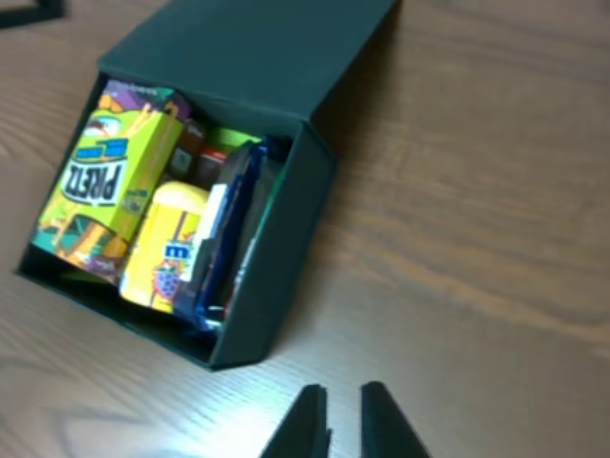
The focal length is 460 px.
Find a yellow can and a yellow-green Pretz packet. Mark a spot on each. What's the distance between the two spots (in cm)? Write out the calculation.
Yellow can: pixel (162, 257), depth ≈ 32.0 cm
Yellow-green Pretz packet: pixel (99, 198), depth ≈ 34.0 cm
Gap across the image ≈ 7.1 cm
Depth gap = 34.0 − 32.0 = 2.0 cm
Straight-line distance = √(gap across the image² + depth gap²) = √(7.1² + 2.0²) = 7.4 cm
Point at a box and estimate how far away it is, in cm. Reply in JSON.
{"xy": [255, 56], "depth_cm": 35.6}
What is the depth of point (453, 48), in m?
0.374
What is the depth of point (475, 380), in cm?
32.7
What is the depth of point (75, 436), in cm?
41.3
